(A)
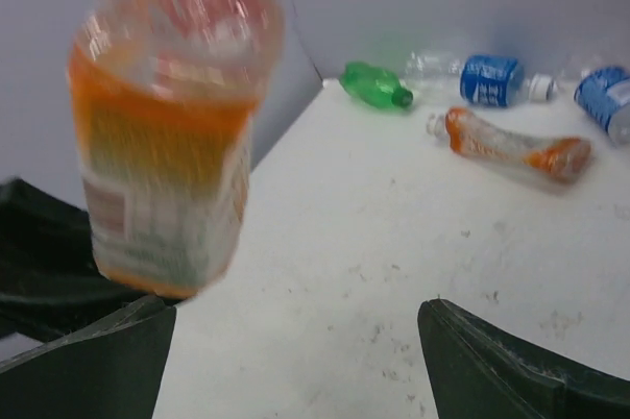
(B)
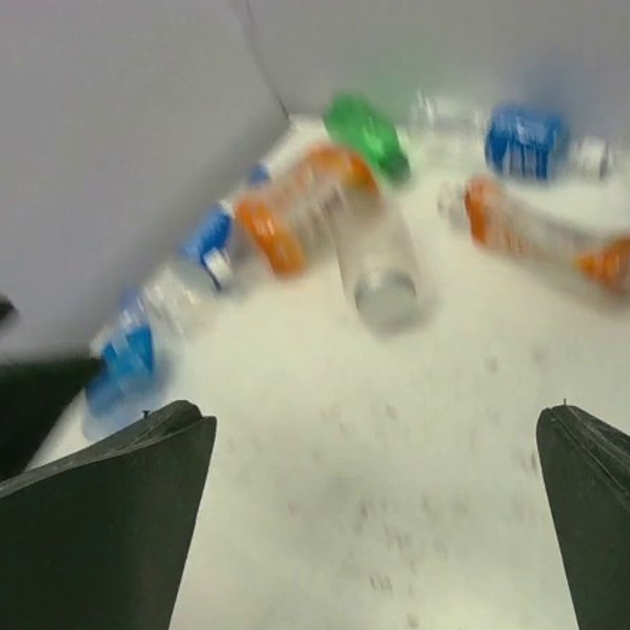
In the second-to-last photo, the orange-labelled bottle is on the left.
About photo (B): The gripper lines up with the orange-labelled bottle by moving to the right.
